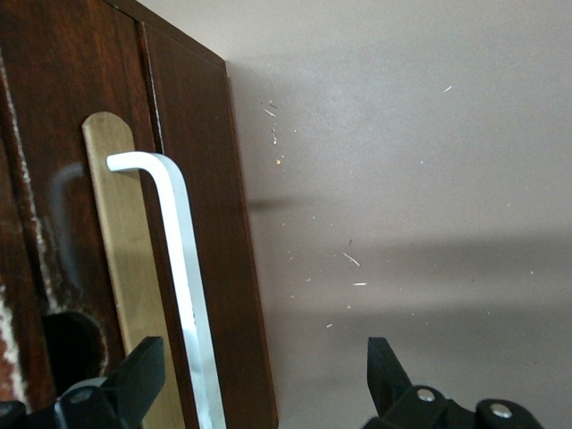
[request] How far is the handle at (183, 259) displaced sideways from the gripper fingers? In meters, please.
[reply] left by 0.037 m
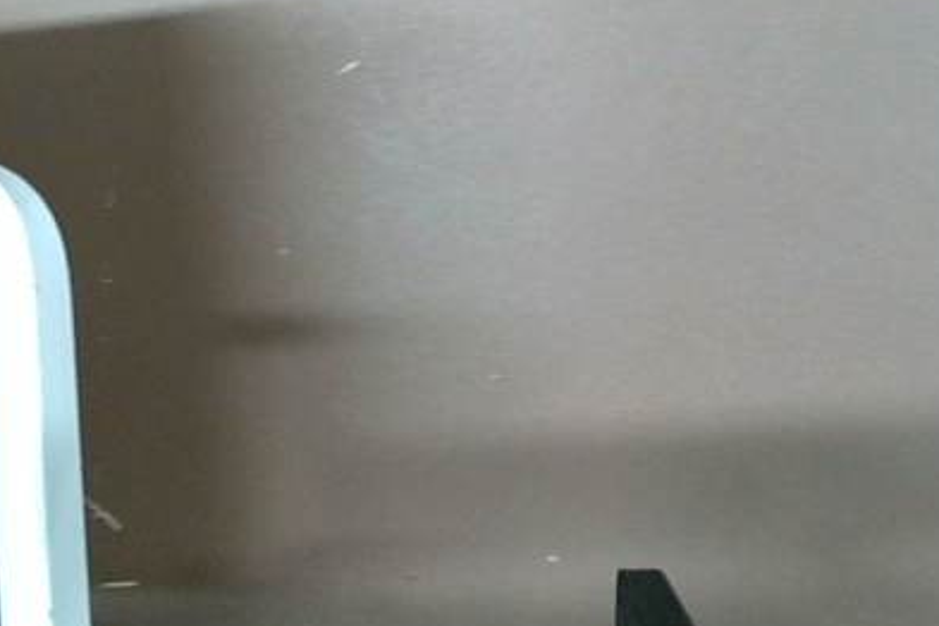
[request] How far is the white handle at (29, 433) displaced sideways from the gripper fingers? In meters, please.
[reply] left by 0.039 m
